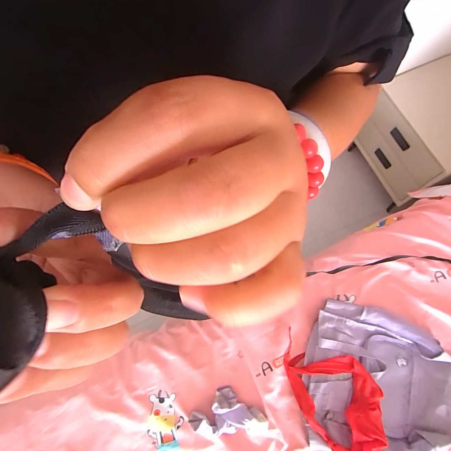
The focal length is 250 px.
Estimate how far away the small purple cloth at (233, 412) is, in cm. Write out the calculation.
Edge pixels: (188, 420), (268, 421)
Actual size ≈ 19.9 cm
Apparent size = √((268 - 188)² + (421 - 420)²) = 80 px
Depth = focal length × actual size / apparent size = 250 × 19.9 / 80 = 62.2 cm
